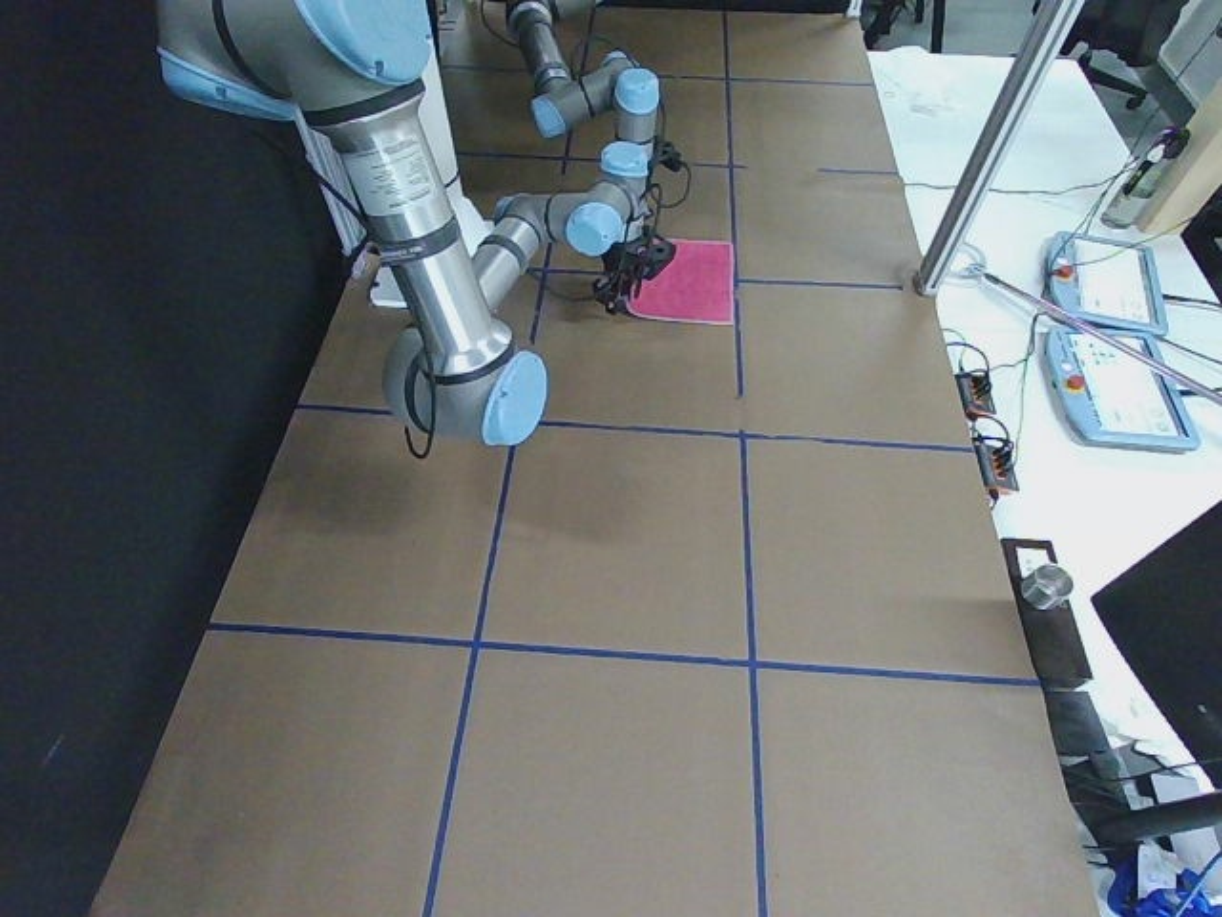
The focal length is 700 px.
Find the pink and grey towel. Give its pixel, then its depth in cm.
(695, 283), 144.8 cm
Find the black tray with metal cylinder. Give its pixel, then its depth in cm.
(1054, 635), 106.7 cm
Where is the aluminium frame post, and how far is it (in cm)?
(963, 209), 126.3 cm
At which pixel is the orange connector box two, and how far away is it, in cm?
(993, 453), 129.2 cm
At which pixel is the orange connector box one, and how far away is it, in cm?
(976, 390), 137.1 cm
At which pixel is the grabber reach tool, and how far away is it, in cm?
(967, 262), 163.1 cm
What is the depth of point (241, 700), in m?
0.978
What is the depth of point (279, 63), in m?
0.609
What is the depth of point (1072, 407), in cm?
136.5
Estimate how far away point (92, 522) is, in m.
0.902
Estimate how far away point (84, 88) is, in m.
0.807
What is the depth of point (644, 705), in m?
0.973
